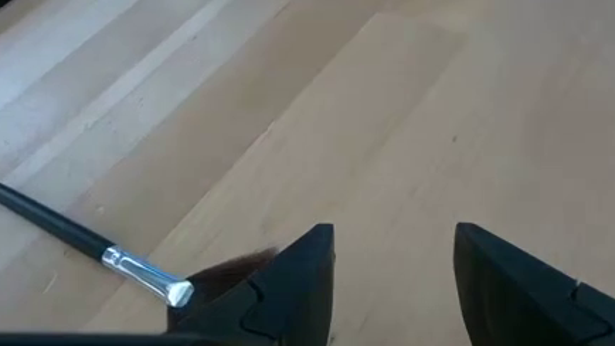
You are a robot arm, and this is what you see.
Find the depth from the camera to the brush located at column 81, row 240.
17.6 centimeters
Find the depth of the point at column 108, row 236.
17.9 centimeters
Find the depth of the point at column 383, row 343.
13.1 centimeters
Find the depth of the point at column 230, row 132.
19.5 centimeters
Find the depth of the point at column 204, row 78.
22.0 centimeters
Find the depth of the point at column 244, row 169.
18.2 centimeters
